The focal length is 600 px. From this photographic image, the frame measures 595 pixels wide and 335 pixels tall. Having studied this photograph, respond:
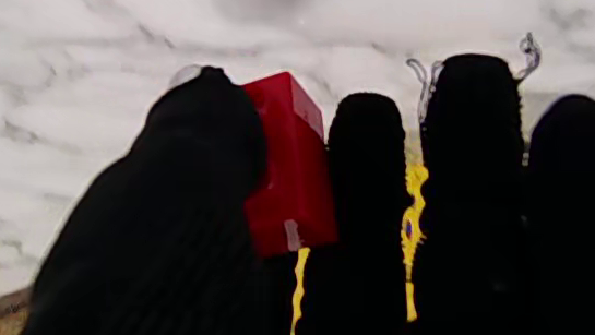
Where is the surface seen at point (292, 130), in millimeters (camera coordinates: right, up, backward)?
(-1, 7, -117)

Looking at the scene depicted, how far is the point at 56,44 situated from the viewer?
0.16 meters

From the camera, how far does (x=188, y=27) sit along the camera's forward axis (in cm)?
16.3

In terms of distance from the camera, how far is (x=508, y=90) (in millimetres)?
119

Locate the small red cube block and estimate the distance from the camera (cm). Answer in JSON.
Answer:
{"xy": [292, 181], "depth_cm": 11.5}

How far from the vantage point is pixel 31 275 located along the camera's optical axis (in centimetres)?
38.0

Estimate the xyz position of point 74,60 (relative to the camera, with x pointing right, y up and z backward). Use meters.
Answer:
(-0.062, 0.030, -0.169)

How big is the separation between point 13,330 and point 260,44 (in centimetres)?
34.0

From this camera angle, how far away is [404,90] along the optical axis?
0.22 meters

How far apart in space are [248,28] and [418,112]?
9.8cm

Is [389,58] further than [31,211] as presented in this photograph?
No

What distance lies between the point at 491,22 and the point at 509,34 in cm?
1.3

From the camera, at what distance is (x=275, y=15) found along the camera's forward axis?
0.534 feet

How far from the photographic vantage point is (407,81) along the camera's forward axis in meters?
0.21

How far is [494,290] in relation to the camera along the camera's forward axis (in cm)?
10.5
